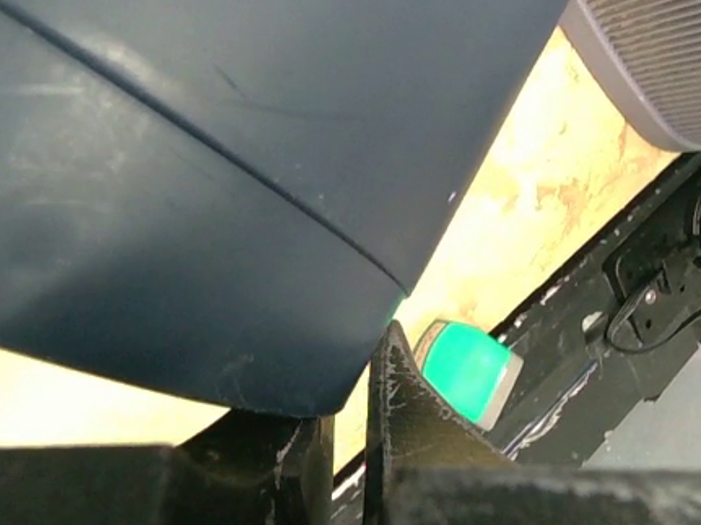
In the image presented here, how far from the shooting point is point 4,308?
6.8 cm

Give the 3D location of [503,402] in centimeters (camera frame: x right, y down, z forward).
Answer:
(8.0, 7.3, 33.0)

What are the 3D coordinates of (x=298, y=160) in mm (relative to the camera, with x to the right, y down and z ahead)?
(-7, -13, 81)

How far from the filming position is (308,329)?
89mm

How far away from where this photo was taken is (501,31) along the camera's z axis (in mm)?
94

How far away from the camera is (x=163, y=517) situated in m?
0.036

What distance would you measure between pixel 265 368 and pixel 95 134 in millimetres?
37

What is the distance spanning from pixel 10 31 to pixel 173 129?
0.018m

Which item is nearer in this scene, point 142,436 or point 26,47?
point 26,47

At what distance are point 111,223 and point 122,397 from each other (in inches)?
8.45

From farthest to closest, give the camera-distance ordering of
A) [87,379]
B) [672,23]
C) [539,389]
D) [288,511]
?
1. [539,389]
2. [672,23]
3. [87,379]
4. [288,511]

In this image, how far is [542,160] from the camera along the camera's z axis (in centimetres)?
35.9

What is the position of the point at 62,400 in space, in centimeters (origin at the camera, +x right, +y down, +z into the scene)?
(-11.1, 5.3, 25.6)

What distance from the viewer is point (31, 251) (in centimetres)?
6.8

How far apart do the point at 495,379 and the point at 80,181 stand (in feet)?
0.937

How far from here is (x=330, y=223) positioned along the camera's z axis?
8.6cm

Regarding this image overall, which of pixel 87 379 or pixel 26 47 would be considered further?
pixel 87 379

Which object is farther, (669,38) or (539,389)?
(539,389)

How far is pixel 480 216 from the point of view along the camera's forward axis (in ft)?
1.125

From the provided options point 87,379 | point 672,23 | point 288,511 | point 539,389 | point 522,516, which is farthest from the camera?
point 539,389

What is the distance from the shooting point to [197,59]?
0.232 ft
